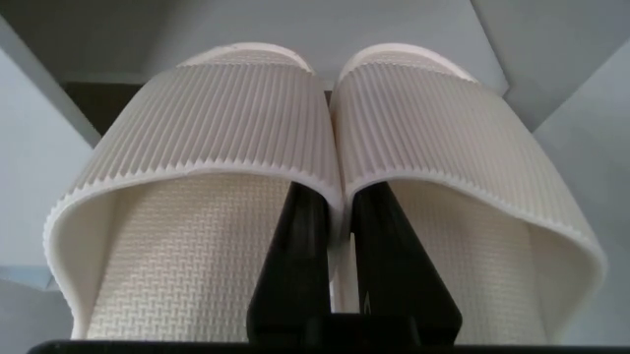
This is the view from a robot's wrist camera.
Camera-to-pixel (27,148) range? -> About 17.4 centimetres
i need the depth for pixel (18,256) -> About 26.3 centimetres
Not the pixel distance, the real one: how far is pixel (18,256) from pixel (25,208)? -> About 8.3 centimetres
Camera-to-pixel (25,208) range? -> About 21.4 centimetres
